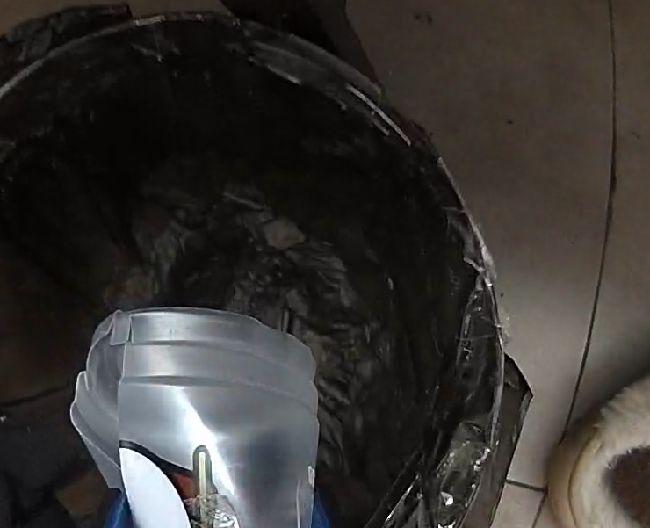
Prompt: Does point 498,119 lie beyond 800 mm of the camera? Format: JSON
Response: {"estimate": false}

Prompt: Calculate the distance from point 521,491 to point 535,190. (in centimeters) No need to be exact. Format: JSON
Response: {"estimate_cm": 18}

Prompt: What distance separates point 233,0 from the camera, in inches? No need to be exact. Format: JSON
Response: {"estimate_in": 6}

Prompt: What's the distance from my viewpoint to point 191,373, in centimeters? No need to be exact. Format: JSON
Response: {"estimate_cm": 10}

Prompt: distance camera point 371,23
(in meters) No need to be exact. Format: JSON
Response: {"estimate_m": 0.35}

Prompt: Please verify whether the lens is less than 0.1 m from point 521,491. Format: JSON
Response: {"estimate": false}

